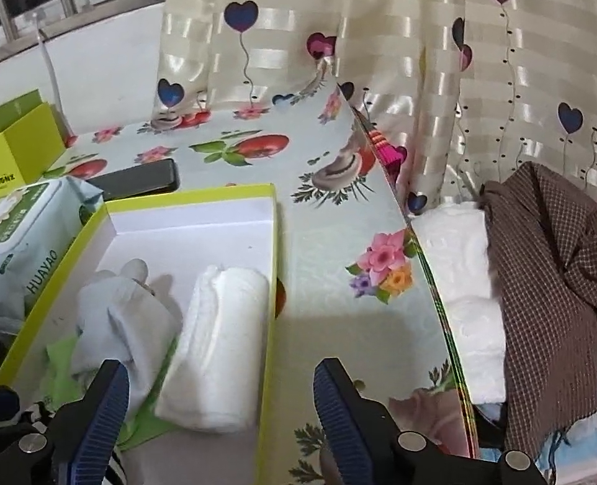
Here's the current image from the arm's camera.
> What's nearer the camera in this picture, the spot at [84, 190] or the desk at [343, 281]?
the desk at [343, 281]
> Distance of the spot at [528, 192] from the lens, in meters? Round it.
0.48 m
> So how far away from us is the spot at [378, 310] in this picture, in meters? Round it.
0.22 m
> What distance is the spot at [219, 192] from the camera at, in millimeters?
302 mm
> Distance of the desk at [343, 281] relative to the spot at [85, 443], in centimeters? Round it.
20 cm
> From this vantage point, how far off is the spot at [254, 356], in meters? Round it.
0.18 m
